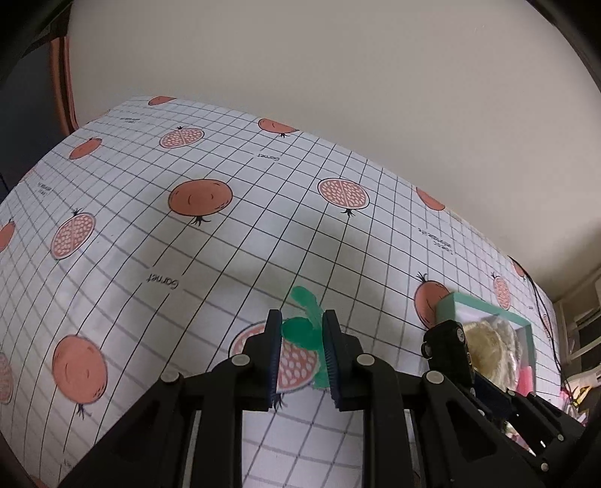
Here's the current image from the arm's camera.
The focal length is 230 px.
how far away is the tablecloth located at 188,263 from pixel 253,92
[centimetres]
32.2 cm.
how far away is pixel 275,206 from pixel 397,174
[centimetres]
25.3 cm.
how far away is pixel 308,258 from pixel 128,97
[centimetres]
56.8 cm.
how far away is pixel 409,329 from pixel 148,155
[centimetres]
39.3 cm.
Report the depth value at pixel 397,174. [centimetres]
36.9 cm.
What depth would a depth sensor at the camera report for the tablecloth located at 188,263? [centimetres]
19.1 cm.
